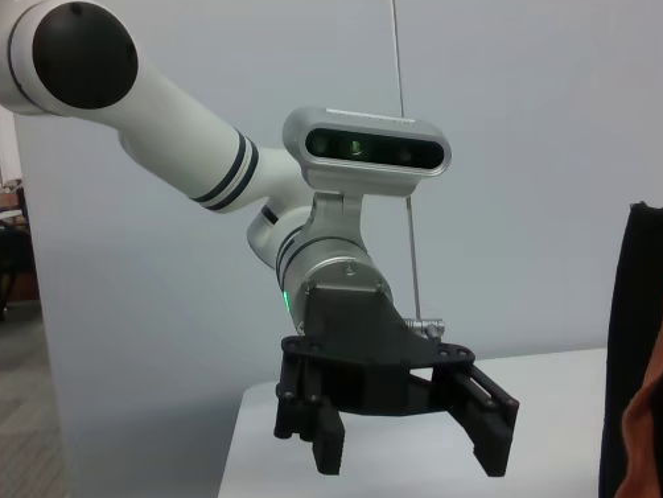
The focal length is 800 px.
**For this image, determine the depth of the point at (205, 53). Roughly is fine. Use a full sentence.**
Relative to the camera, the point at (205, 53) sits at a depth of 81 centimetres.

**What's the distance from my viewpoint to the point at (460, 209)? Roughly is fine. Use a full sentence.**
The point at (460, 209) sits 84 centimetres from the camera.

**How far is the point at (205, 53) away from the point at (518, 190)? Roughly is fine. Use a full sentence.**
The estimated distance from the point at (518, 190) to the point at (205, 53) is 35 centimetres.

**Checking: how far is the point at (93, 266) from my camera right now? Roughly is fine. Use a full sentence.**
In this image, the depth of the point at (93, 266) is roughly 83 centimetres.

**i need the depth for the point at (354, 45)
Roughly is fine. Use a full sentence.**
The distance from the camera to the point at (354, 45) is 81 centimetres.

**From where this photo was taken, how far away is the point at (79, 140)? Roughly is fine. Use a full sentence.**
The picture puts the point at (79, 140) at a depth of 81 centimetres.

